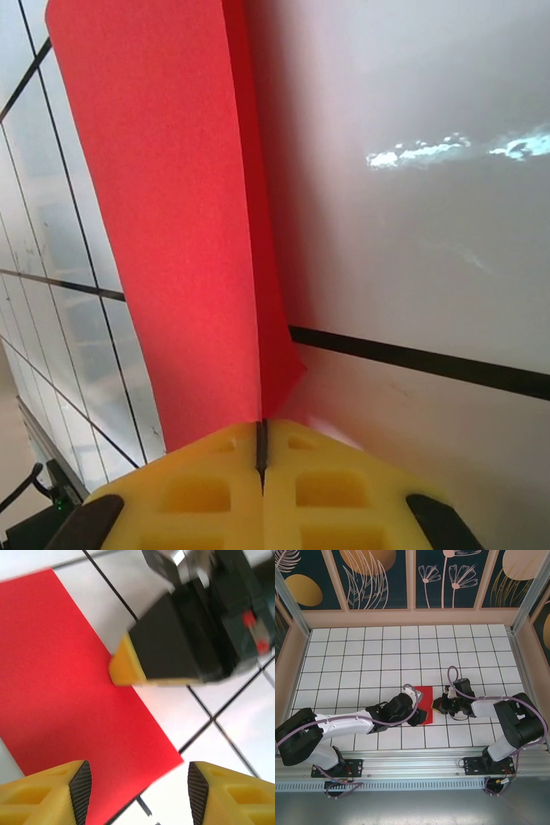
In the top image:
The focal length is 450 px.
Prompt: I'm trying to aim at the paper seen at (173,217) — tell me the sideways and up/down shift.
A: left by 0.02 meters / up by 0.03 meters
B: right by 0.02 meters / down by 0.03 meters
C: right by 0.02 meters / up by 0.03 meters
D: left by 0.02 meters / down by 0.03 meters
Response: A

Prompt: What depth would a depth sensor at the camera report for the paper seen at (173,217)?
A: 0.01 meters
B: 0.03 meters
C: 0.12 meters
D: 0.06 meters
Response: C

